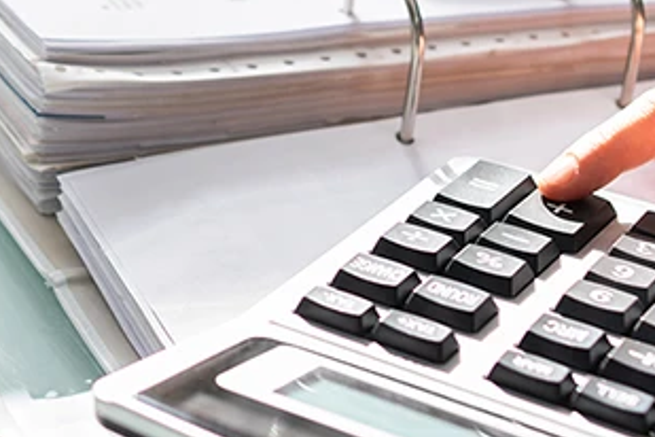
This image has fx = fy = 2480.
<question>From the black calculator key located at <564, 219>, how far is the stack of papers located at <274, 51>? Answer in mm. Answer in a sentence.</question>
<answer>The stack of papers located at <274, 51> lies at a distance from the black calculator key located at <564, 219> of about 132 mm.</answer>
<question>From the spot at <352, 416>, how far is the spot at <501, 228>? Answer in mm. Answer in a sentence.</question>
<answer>The spot at <501, 228> lies at a distance from the spot at <352, 416> of about 83 mm.</answer>
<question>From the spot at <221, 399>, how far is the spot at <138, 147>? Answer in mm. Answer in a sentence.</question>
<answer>The spot at <138, 147> lies at a distance from the spot at <221, 399> of about 171 mm.</answer>
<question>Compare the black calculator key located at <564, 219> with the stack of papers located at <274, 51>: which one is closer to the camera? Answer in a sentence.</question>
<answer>The nearer to the camera, of the black calculator key located at <564, 219> and the stack of papers located at <274, 51>, is the black calculator key.</answer>
